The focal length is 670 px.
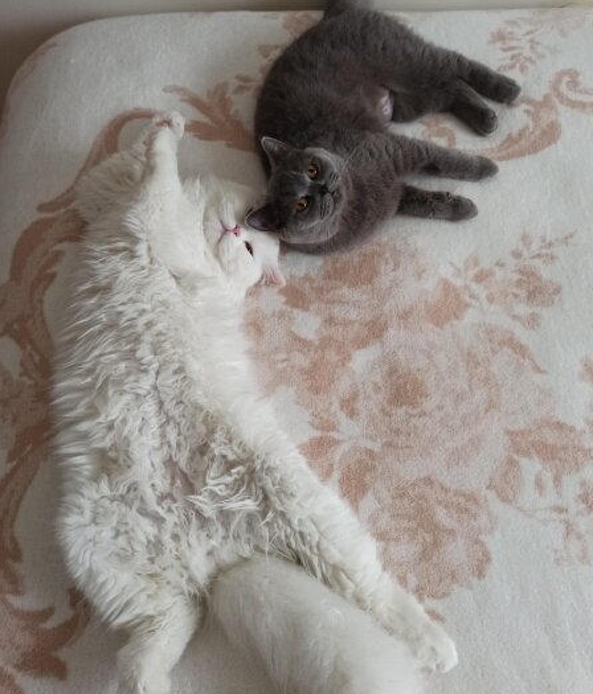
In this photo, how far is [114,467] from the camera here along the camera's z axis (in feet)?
3.31

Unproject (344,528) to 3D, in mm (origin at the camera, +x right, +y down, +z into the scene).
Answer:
(70, 264, 971)

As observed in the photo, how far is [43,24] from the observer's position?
1527 mm

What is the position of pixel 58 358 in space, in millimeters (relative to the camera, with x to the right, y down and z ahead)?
(-388, 20, 1102)

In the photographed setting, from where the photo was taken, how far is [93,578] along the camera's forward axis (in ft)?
3.10

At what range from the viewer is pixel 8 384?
1.12 m

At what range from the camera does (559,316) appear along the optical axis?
3.71ft

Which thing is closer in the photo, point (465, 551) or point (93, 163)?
point (465, 551)

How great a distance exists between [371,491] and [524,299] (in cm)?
43

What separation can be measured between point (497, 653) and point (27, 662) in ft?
2.13

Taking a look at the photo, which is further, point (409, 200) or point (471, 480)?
point (409, 200)

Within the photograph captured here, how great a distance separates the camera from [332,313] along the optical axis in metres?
1.17

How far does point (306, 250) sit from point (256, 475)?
458 millimetres

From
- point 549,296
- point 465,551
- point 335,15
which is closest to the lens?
point 465,551

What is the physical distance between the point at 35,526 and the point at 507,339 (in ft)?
2.66

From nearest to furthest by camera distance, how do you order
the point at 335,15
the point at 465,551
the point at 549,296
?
1. the point at 465,551
2. the point at 549,296
3. the point at 335,15

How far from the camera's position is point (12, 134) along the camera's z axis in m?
1.34

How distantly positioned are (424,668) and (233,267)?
0.72m

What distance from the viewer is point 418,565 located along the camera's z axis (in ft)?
3.21

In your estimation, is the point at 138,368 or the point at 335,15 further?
the point at 335,15

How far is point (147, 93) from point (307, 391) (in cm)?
70

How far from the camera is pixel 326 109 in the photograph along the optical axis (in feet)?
4.35

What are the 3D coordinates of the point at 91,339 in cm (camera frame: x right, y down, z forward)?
(-33, -1, 109)
